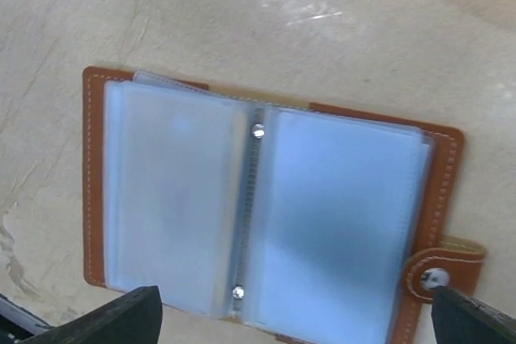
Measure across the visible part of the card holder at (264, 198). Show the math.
Physical span ≈ 17.3 cm
Opposite edges: (85, 189), (482, 262)
Span in pixels = √((482 - 85)² + (262 - 189)²) = 404 px
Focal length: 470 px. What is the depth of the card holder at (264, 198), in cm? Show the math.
Depth = focal length · physical span / span in pixels = 470 · 17.3 / 404 = 20.1 cm
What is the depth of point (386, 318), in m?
0.184
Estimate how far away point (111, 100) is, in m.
0.192
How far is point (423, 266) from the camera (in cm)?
17.4
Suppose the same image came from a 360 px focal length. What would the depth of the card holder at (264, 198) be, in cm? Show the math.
Depth = focal length · physical span / span in pixels = 360 · 17.3 / 404 = 15.4 cm
